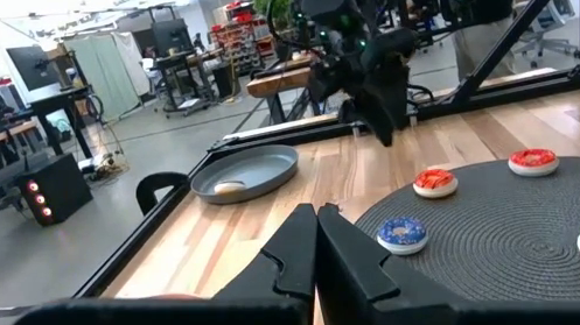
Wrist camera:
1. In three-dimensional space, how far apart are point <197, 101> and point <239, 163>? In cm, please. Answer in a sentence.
The Euclidean distance from point <197, 101> to point <239, 163> measures 446.5 centimetres.
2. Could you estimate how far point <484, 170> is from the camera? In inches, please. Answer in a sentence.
From where the picture was taken, point <484, 170> is about 19.7 inches away.
